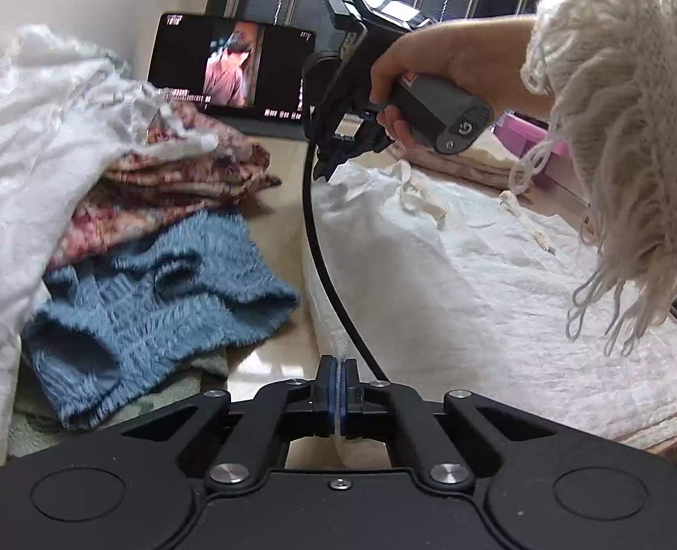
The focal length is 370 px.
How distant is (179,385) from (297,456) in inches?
2.09

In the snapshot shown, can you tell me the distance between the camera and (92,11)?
0.976 ft

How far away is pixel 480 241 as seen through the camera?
1.146 ft

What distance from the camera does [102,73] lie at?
0.903 ft

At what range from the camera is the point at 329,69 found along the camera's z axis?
26.2 cm

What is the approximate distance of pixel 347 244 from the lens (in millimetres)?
282

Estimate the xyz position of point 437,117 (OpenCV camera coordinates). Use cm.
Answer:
(5.6, -8.9, 19.3)

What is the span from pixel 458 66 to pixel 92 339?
0.230m

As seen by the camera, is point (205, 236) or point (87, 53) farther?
point (87, 53)

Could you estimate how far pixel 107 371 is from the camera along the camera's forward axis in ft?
0.398

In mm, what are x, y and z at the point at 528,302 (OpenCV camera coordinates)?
(155, 22, 277)

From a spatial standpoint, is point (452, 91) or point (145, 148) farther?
point (145, 148)

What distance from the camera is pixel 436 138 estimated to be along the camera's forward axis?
0.651 ft

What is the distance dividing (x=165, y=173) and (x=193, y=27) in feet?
1.512

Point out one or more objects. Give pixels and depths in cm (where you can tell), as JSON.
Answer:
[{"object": "fringed knit sleeve", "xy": [642, 134]}, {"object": "white garment", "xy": [506, 285], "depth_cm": 29.1}]

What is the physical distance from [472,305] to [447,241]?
98mm

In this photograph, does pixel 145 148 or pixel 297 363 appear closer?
pixel 297 363

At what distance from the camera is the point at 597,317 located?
290 millimetres
